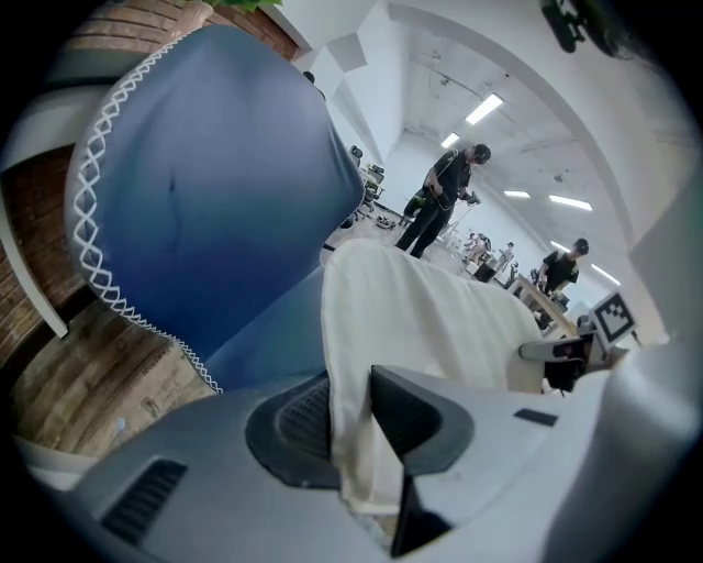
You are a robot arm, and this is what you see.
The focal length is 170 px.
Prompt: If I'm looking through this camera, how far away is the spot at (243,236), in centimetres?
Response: 17.8 cm

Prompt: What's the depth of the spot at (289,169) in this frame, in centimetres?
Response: 20.4 cm

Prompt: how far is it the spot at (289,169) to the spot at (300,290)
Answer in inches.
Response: 9.9 in

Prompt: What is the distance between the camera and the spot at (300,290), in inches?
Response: 14.8 in

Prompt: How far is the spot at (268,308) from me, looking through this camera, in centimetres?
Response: 29.6 cm

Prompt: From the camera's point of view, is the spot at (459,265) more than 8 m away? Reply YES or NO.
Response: NO

